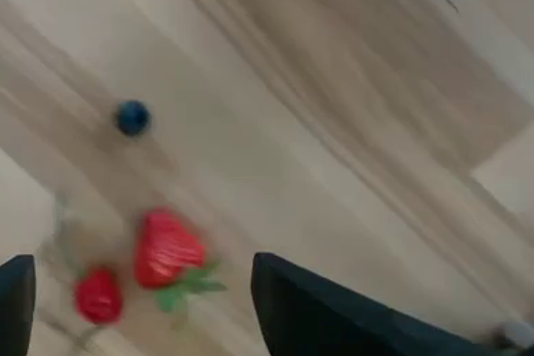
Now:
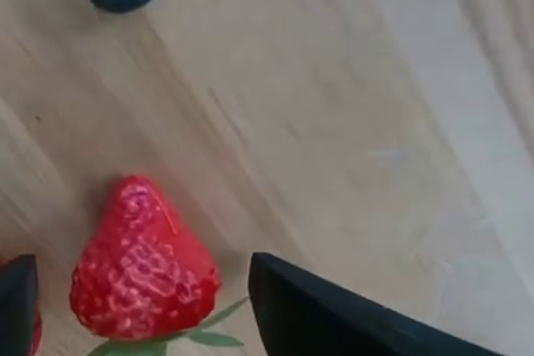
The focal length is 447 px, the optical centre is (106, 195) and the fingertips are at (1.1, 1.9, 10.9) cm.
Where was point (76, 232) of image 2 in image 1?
[132, 244]
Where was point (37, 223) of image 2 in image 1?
[112, 243]
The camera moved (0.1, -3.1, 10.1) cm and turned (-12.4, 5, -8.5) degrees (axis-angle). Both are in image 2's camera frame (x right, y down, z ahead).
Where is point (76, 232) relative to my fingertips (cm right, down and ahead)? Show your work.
In image 1: (132, 244)
Lens distortion: small
Without the rotation = (132, 244) rotated by (12.4, -5, 8.5) degrees = (93, 148)
Shift in y = 148 - 232 = -84 px
Pixels from centre = 148 - 195 = -47 px
Depth = (focal length * move down - pixels from centre * move ahead) / shift = (447 * (-3.1) - (-47) * 10.1) / (-84) = (-1385.7 - (-474.7)) / (-84) = -911 / (-84) = 10.8 cm
Right of the camera = (x - centre x) * depth / focal length = (76 - 106) * 10.8 / 447 = -0.7 cm
Down from the camera = (y - centre y) * depth / focal length = (232 - 195) * 10.8 / 447 = 0.9 cm
Offset = (right, down, depth) - fingertips = (-0.7, 0.9, 10.8) - (1.1, 1.9, 10.9) = (-1.8, -1.0, -0.1) cm
Between the fingers? yes
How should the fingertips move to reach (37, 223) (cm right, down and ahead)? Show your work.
In image 1: (112, 243)
Lens distortion: small
Without the rotation = (112, 243) rotated by (12.4, -5, 8.5) degrees = (73, 144)
Shift in y = 144 - 223 = -79 px
Pixels from centre = 144 - 195 = -51 px
Depth = (focal length * move down - pixels from centre * move ahead) / shift = (447 * (-3.1) - (-51) * 10.1) / (-79) = (-1385.7 - (-515.1)) / (-79) = -870.6 / (-79) = 11.0 cm
Right of the camera = (x - centre x) * depth / focal length = (37 - 106) * 11.0 / 447 = -1.7 cm
Down from the camera = (y - centre y) * depth / focal length = (223 - 195) * 11.0 / 447 = 0.7 cm
Offset = (right, down, depth) - fingertips = (-1.7, 0.7, 11.0) - (1.1, 1.9, 10.9) = (-2.8, -1.2, 0.1) cm
Between the fingers? maybe
